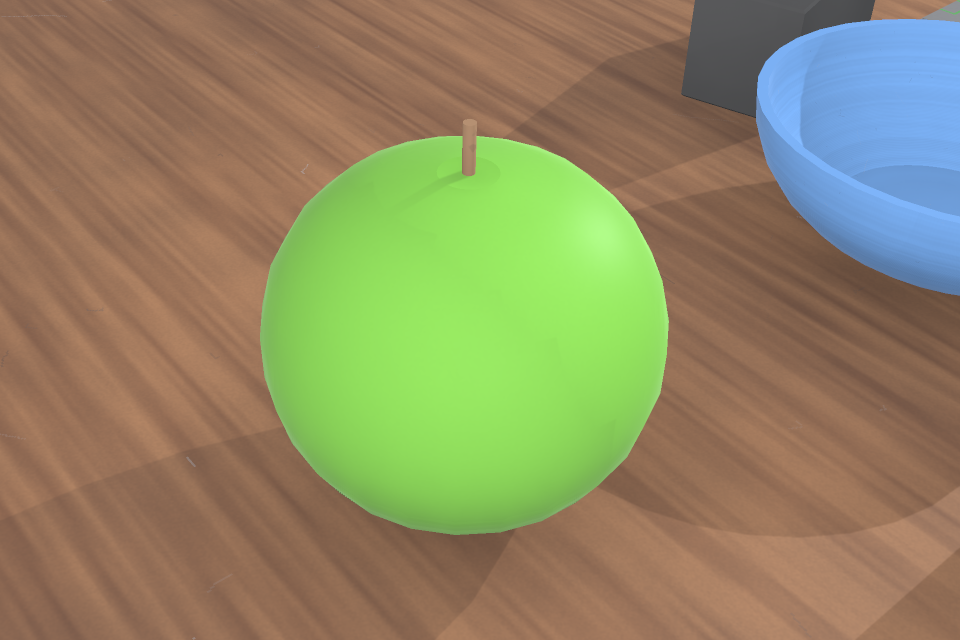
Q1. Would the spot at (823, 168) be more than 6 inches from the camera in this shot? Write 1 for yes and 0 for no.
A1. 1

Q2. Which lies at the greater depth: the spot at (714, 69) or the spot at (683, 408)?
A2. spot at (714, 69)

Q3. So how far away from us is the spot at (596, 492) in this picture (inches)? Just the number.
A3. 9.9

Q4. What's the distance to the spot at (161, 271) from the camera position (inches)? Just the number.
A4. 12.2

